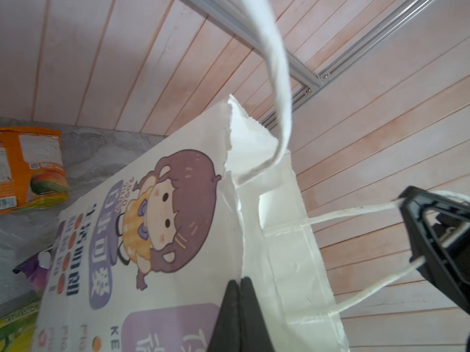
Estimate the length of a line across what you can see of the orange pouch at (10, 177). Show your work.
Physical size ≈ 13.7 cm
Opposite edges: (4, 127), (14, 210)
Size in pixels = sqrt((14 - 4)^2 + (210 - 127)^2) = 84 px
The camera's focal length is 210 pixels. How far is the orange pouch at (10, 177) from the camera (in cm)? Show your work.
Distance from the camera = focal length * physical size / size in pixels = 210 * 13.7 / 84 = 34.2 cm
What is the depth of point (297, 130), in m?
0.726
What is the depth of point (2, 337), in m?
0.260
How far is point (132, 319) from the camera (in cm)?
12.7
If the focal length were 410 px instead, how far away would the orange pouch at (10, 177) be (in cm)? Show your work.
Distance from the camera = focal length * physical size / size in pixels = 410 * 13.7 / 84 = 66.9 cm
